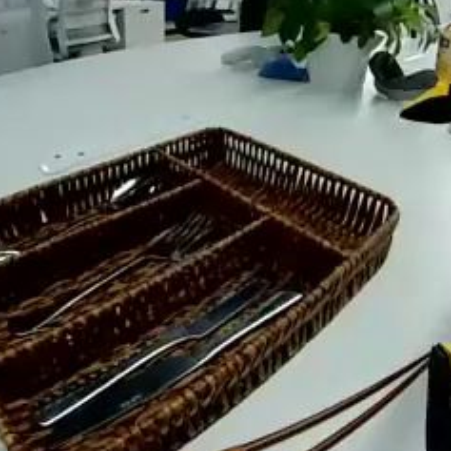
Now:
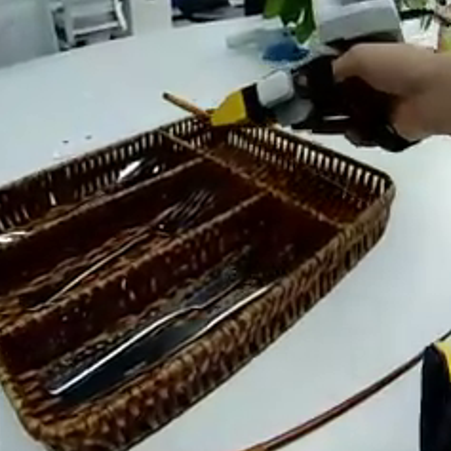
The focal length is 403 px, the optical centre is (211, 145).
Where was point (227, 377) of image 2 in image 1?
[227, 411]
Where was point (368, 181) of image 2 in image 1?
[370, 207]
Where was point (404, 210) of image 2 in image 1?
[406, 237]
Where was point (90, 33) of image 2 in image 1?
[83, 44]
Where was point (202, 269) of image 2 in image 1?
[201, 296]
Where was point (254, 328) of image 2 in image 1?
[257, 360]
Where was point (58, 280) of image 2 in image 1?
[49, 304]
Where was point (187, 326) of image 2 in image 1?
[185, 356]
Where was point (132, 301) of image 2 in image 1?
[127, 329]
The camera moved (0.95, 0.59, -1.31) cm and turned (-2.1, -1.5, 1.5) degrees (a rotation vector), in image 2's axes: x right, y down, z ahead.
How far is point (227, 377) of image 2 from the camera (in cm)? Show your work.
In image 1: (227, 411)
Lens distortion: too large to triangulate
Estimated depth ≈ 22.5 cm
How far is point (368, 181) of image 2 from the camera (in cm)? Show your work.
In image 1: (370, 207)
Lens distortion: too large to triangulate
Estimated depth ≈ 37.0 cm
